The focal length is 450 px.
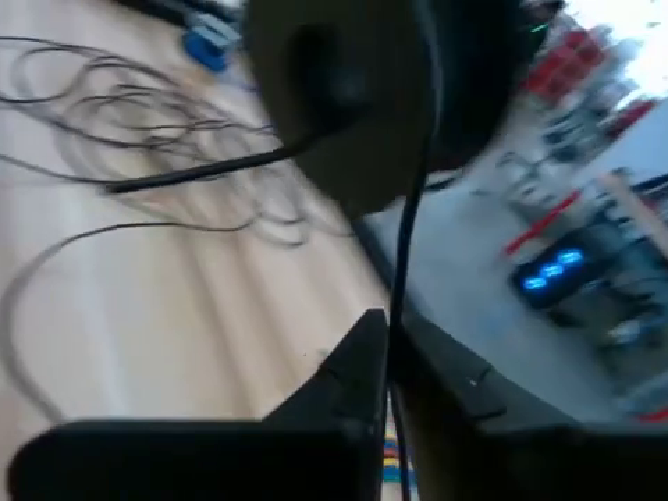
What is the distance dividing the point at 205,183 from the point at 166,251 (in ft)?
0.315

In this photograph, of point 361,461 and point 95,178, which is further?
point 95,178

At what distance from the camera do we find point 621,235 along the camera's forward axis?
271.9cm

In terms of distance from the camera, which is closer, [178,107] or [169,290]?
[169,290]

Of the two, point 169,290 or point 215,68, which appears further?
point 215,68

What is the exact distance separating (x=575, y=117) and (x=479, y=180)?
131.4cm

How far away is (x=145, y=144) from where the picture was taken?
0.394m

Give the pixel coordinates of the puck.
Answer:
(365, 70)

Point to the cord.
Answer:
[395,284]

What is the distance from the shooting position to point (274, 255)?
40.0cm

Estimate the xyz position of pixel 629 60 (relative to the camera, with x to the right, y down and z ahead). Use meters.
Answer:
(2.695, -1.730, 3.937)

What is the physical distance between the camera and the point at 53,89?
37.4cm

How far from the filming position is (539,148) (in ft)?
13.215

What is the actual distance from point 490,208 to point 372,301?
3038 millimetres

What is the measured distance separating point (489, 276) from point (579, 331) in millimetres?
817

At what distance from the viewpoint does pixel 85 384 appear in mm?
246

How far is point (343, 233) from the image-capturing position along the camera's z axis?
48.4cm

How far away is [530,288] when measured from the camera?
2551 millimetres

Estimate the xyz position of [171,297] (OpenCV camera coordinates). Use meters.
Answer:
(-0.111, 0.032, 0.312)
